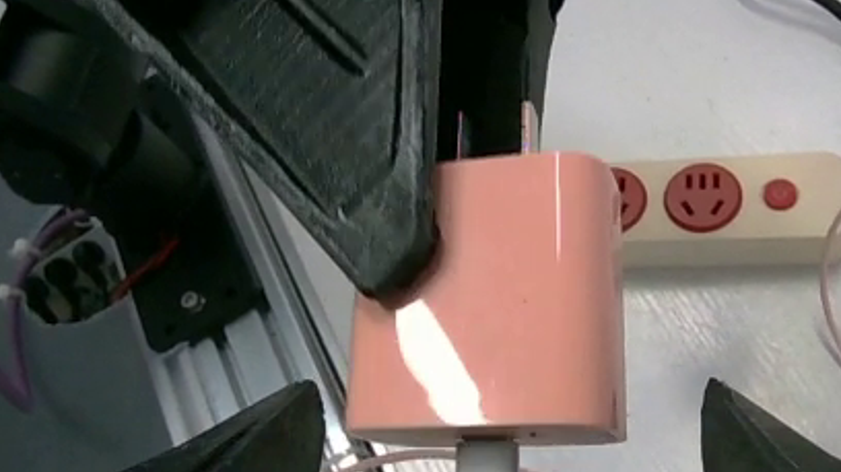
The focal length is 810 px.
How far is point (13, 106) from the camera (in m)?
0.35
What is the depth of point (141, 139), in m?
0.43
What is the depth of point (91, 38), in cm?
38.2
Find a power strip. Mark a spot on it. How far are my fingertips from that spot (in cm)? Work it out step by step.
Where the fingertips would meet: pixel (506, 403), depth: about 14.9 cm
Power strip: pixel (736, 209), depth: about 37.9 cm
Forward = object depth - fingertip depth = 37.9 - 14.9 = 23.0 cm
Right of the fingertips: about 9.9 cm
Down from the fingertips: about -6.2 cm
Distance = sqrt(forward^2 + right^2 + down^2) = sqrt(23.0^2 + 9.9^2 + (-6.2)^2) = 25.8 cm
